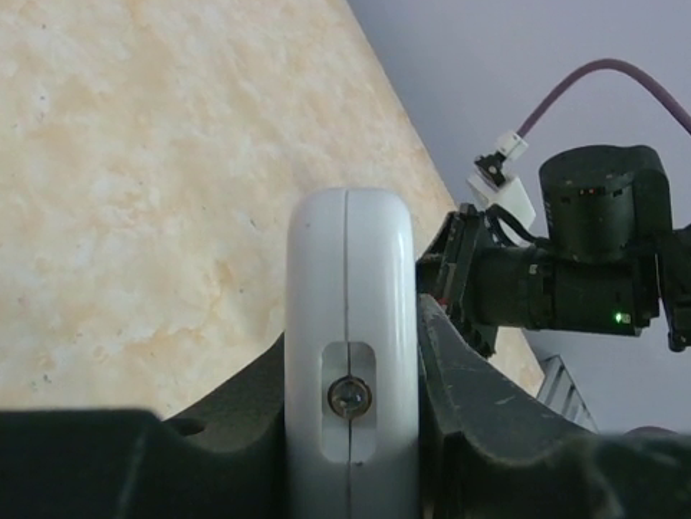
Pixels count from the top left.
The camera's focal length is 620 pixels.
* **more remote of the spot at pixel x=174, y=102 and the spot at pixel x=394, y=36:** the spot at pixel x=394, y=36
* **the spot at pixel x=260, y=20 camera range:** 58.1 cm
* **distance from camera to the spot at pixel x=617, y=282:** 37.0 cm
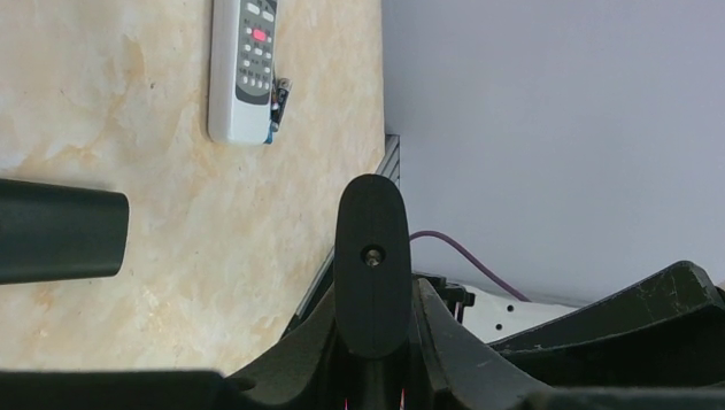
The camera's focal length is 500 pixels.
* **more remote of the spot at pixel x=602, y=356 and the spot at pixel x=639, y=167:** the spot at pixel x=639, y=167
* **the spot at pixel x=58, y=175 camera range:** 21.0 cm
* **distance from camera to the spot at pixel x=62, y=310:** 22.0 cm
